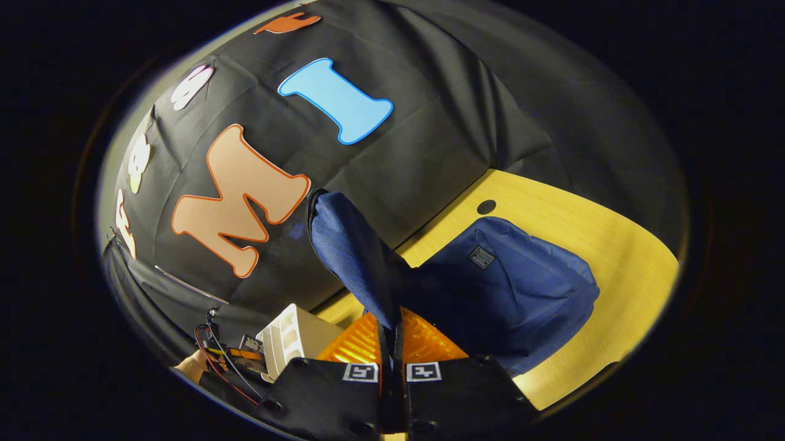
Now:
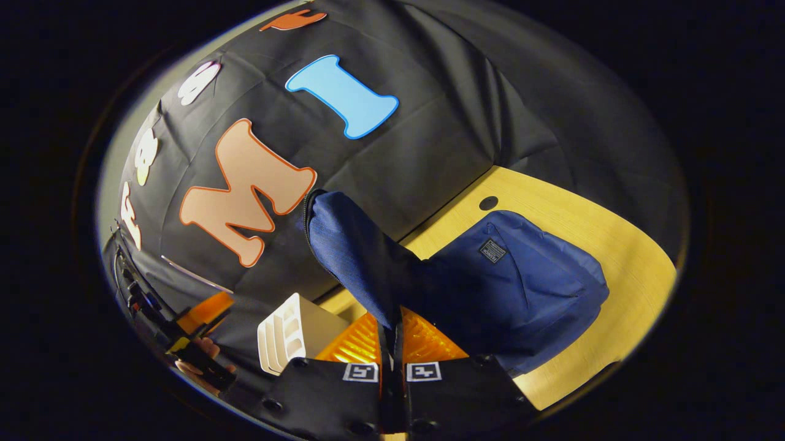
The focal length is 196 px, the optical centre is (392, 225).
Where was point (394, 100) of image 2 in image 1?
[388, 104]
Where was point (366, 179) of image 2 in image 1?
[361, 185]
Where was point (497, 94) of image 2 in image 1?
[492, 96]
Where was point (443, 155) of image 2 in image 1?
[439, 160]
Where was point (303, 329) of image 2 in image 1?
[302, 339]
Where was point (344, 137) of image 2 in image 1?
[338, 142]
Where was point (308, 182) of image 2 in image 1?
[302, 190]
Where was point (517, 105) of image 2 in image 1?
[511, 106]
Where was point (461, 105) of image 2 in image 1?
[456, 108]
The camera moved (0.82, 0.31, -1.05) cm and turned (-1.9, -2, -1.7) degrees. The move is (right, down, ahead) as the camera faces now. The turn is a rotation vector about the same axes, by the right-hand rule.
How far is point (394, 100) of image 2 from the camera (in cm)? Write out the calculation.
Same point in image 1: (388, 104)
Lens distortion: too large to triangulate
Depth ≈ 34.1 cm
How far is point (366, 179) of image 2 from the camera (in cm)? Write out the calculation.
Same point in image 1: (361, 185)
Lens distortion: too large to triangulate
Depth ≈ 40.5 cm
